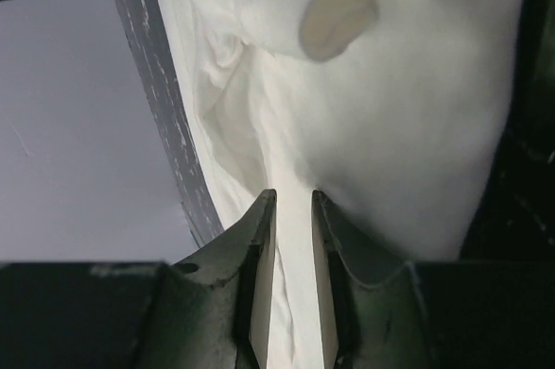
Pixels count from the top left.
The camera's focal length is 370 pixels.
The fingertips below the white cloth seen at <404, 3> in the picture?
Yes.
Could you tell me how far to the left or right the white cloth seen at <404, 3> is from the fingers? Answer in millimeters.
24 millimeters right.
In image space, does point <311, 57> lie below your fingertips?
No.
